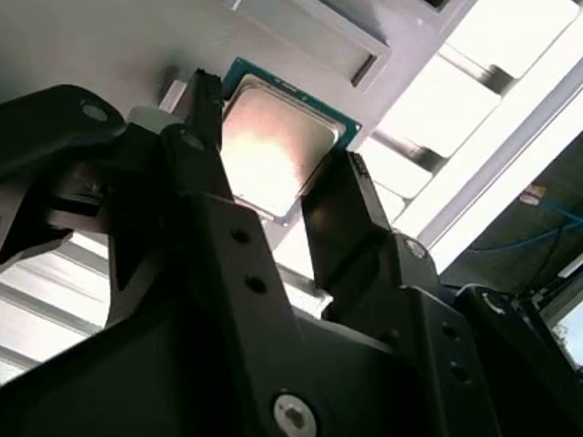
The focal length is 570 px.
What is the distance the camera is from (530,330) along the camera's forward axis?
115 mm

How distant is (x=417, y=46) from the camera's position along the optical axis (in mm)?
201

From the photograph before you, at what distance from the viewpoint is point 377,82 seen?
0.206 metres

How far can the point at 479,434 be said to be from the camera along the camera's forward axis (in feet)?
0.258

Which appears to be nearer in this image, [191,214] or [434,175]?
[191,214]

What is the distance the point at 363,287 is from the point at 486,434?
49 mm

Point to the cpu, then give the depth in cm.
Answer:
[280,138], 14.7 cm

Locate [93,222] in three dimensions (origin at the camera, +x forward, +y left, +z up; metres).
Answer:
(0.105, 0.038, -0.001)

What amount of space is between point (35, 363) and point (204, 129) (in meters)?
0.224

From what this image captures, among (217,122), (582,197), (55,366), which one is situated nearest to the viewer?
(55,366)

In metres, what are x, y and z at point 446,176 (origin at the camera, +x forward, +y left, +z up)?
(0.240, -0.063, 0.017)

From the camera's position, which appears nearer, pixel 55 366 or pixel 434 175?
pixel 55 366

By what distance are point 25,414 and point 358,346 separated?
0.050 metres

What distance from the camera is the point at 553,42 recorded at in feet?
0.693

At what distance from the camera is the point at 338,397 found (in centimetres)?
7.9

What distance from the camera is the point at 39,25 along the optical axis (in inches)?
7.34

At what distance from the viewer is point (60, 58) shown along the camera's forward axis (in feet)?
0.634

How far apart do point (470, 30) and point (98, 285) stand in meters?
0.192
